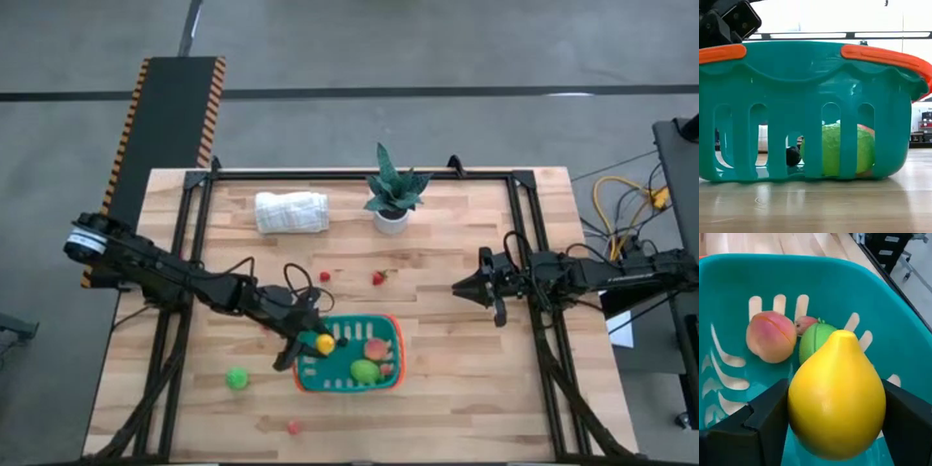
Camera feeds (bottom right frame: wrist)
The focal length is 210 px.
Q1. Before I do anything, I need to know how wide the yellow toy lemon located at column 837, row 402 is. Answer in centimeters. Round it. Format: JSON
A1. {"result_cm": 4}

